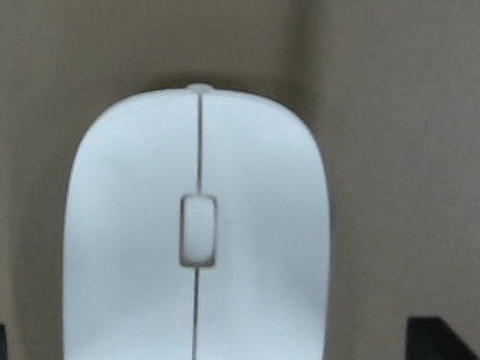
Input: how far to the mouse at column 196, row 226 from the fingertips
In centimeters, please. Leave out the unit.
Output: 3.7
